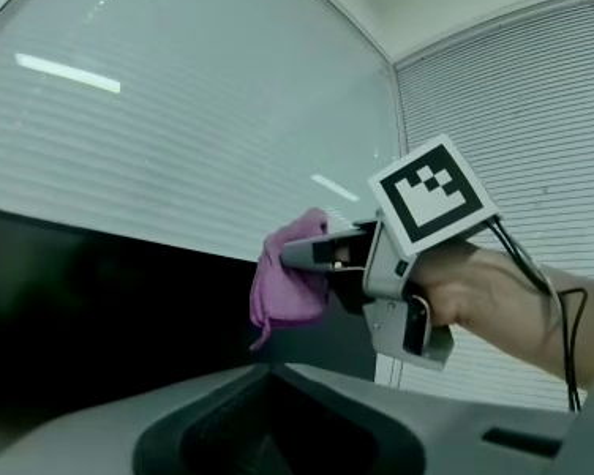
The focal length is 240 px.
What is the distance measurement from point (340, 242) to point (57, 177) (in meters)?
0.39

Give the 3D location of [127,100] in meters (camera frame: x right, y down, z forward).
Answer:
(-0.276, -0.237, 0.312)

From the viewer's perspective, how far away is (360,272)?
0.20 m

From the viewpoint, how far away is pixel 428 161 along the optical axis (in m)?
0.15

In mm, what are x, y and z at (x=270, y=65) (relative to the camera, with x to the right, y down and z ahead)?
(-58, -442, 539)

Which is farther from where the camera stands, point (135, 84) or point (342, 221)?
point (342, 221)

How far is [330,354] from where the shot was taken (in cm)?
31.5

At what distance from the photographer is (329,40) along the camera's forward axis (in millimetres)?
749

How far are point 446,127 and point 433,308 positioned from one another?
1036 millimetres

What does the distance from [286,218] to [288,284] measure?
292mm

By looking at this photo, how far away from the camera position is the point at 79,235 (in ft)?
0.49

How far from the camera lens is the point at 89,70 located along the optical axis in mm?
266

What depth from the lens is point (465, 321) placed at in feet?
0.50

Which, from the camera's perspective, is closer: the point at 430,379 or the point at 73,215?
the point at 73,215

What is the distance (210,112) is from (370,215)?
0.56 m

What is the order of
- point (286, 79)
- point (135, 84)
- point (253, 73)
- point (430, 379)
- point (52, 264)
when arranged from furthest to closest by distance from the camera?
point (430, 379) → point (286, 79) → point (253, 73) → point (135, 84) → point (52, 264)

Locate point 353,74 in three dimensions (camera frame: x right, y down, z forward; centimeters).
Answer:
(22.1, -61.7, 81.4)

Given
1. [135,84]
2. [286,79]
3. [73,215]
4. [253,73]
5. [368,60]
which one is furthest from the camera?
[368,60]

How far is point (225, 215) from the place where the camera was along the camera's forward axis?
0.42 metres

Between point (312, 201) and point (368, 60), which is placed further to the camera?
point (368, 60)

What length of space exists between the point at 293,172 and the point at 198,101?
0.837 feet

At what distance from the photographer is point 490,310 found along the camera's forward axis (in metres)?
0.14

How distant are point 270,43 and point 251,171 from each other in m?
0.40
